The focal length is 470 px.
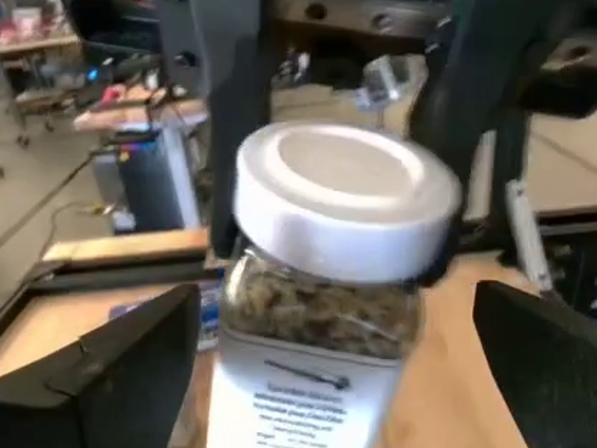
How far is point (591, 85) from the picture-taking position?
16.0 centimetres

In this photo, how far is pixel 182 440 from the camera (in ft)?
1.458

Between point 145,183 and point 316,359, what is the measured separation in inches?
97.16

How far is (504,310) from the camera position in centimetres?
9.3

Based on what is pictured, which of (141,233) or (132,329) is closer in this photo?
(132,329)

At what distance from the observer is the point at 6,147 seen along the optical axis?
4.699m

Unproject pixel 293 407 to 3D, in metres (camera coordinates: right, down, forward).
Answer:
(-0.001, 0.036, 0.091)

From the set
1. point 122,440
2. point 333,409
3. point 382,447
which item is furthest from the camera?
point 382,447

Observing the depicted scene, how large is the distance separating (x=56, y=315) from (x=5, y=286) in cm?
200.1

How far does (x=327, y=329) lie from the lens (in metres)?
0.082

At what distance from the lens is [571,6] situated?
0.113 meters

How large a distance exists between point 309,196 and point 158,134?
2261 millimetres

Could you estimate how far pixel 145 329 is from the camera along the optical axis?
7.9 centimetres

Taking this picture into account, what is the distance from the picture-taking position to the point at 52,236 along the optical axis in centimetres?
279.6

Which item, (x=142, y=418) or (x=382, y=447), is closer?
(x=142, y=418)

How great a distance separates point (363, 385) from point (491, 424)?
415mm

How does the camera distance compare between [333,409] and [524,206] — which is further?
[524,206]

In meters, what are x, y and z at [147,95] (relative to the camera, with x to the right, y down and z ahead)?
(-0.706, -0.597, 2.144)

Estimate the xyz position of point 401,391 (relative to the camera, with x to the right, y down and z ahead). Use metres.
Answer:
(0.106, 0.173, 0.480)

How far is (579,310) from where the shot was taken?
73.3 centimetres

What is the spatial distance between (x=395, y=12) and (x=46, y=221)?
129.85 inches

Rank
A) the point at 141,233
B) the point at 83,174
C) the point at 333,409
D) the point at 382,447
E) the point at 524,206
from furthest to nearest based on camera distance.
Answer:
the point at 83,174 → the point at 141,233 → the point at 524,206 → the point at 382,447 → the point at 333,409

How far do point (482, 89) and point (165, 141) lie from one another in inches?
86.52
